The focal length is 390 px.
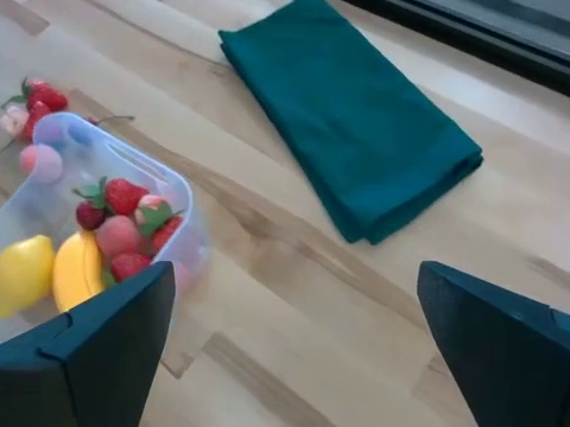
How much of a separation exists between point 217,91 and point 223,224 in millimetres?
134

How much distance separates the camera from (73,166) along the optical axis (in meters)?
0.34

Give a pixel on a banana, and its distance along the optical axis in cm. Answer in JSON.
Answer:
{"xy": [78, 269], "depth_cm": 26.5}

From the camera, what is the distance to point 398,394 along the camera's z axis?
0.25 metres

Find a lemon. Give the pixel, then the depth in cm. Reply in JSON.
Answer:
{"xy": [19, 273], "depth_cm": 26.4}

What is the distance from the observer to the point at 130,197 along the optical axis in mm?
294

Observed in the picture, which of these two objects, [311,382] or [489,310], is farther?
[311,382]

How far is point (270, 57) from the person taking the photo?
35.5 centimetres

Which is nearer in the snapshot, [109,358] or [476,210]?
[109,358]

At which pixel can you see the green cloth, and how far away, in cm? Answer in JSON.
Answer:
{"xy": [350, 132], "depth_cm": 32.1}

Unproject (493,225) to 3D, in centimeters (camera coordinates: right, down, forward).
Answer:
(15.4, 0.9, 29.0)

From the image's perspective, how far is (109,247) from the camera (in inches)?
10.85

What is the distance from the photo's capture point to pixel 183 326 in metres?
0.28

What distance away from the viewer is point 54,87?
1.249 ft

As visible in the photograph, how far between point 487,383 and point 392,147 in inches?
9.76

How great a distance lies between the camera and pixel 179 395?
262 mm

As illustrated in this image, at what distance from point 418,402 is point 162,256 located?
0.19 m

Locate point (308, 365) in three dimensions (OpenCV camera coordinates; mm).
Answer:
(15, 104, 263)

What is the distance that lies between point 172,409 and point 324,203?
7.22 inches

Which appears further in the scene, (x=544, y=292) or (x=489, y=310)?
(x=544, y=292)
